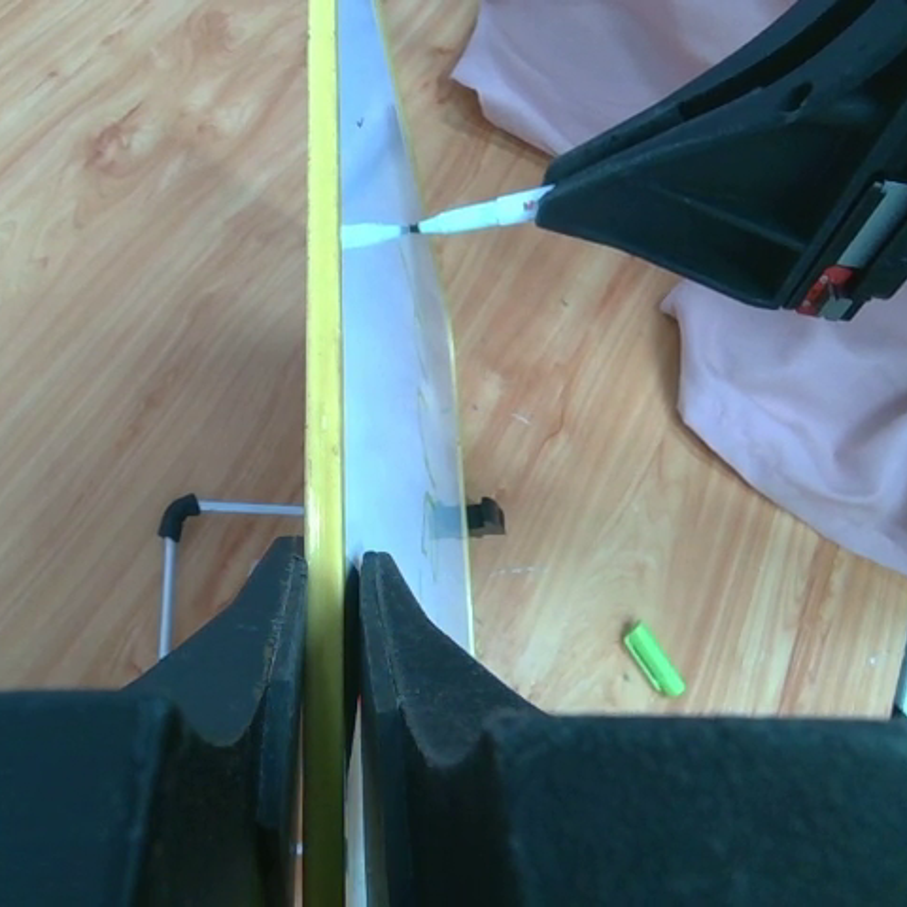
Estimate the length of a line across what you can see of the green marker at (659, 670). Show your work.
Physical size ~ 4.1 cm
Edge pixels: (631, 629), (677, 696)
Size in the image = sqrt((677 - 631)**2 + (696 - 629)**2) = 81 px
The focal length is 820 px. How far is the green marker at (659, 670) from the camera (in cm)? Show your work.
Depth = focal length * physical size / size in the image = 820 * 4.1 / 81 = 41.5 cm
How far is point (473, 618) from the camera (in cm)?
41.9
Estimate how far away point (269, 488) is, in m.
0.413
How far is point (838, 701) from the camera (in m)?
0.456
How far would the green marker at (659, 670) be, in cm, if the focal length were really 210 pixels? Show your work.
Depth = focal length * physical size / size in the image = 210 * 4.1 / 81 = 10.6 cm
